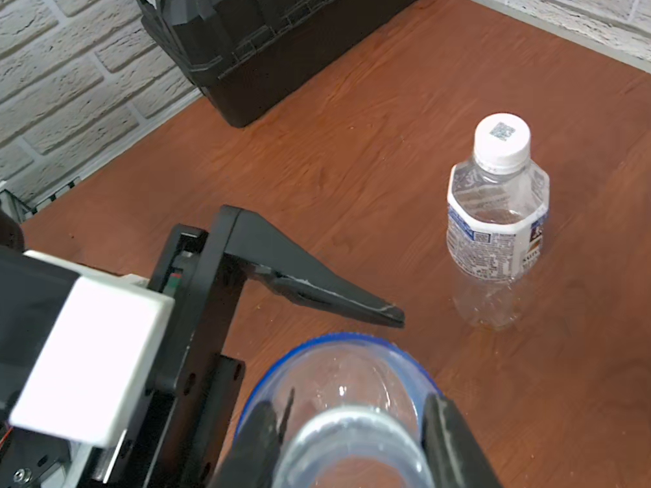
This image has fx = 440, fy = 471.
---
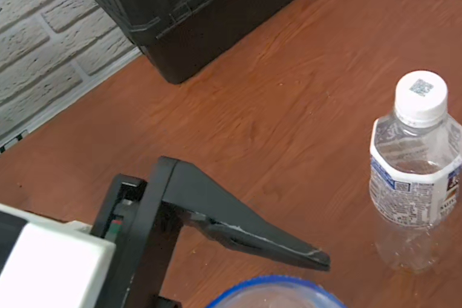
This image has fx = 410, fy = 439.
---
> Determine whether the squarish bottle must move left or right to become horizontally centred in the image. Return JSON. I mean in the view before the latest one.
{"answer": "left"}
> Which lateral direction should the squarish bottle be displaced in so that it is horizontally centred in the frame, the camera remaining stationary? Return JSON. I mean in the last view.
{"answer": "left"}
